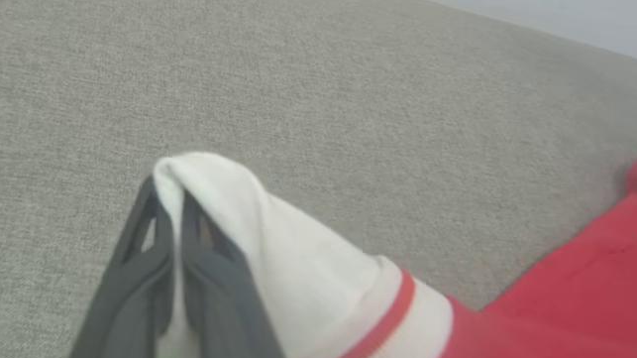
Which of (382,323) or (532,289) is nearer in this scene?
(382,323)

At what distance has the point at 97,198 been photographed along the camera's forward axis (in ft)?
0.595

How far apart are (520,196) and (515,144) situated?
47 millimetres

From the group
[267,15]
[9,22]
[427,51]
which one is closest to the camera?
[9,22]

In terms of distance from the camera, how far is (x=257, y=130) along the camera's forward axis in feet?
0.799

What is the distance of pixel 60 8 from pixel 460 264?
0.247 meters

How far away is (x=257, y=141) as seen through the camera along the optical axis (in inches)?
9.40

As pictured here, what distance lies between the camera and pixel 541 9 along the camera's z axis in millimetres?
729

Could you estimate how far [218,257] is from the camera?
3.07 inches

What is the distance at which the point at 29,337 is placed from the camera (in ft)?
0.469

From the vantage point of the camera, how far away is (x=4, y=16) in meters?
0.225

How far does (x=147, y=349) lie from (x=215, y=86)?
0.676ft

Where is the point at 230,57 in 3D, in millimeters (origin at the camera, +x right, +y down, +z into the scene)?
(-50, -71, 275)

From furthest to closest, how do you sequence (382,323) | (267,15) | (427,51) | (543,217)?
1. (427,51)
2. (267,15)
3. (543,217)
4. (382,323)

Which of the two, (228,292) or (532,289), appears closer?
(228,292)

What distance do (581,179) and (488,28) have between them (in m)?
0.187

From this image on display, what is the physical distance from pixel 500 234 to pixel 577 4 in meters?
0.595

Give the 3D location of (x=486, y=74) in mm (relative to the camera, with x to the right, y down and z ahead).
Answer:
(118, -76, 381)

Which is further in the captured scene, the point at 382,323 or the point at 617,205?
the point at 617,205

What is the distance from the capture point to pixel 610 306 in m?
0.264

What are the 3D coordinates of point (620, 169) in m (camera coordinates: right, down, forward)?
(0.189, -0.008, 0.359)

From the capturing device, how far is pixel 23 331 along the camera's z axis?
14.3 cm

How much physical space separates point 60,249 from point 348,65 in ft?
0.699
